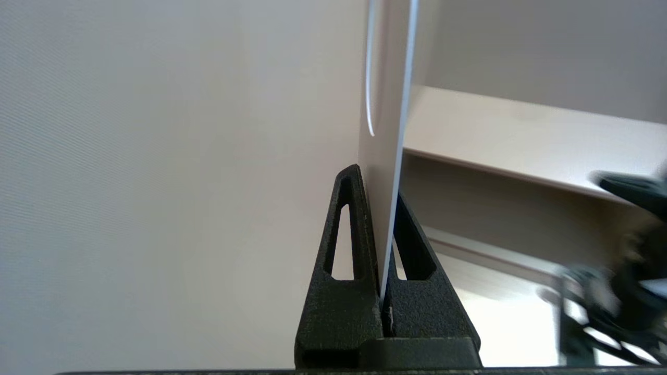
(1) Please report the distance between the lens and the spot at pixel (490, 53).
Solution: It's 1082 millimeters away.
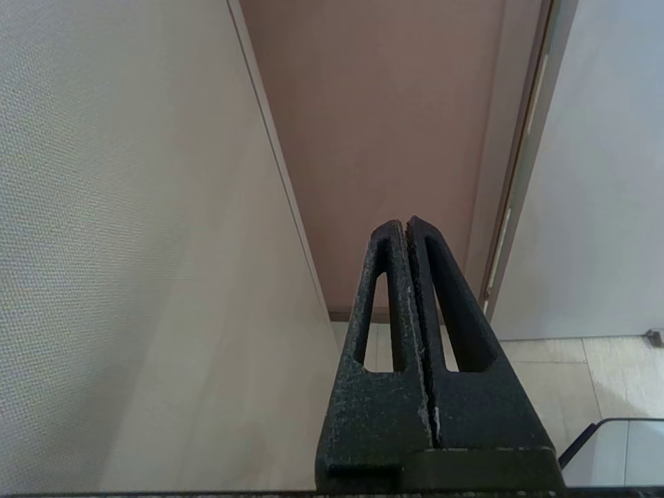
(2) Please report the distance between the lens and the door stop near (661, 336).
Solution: It's 732 millimeters away.
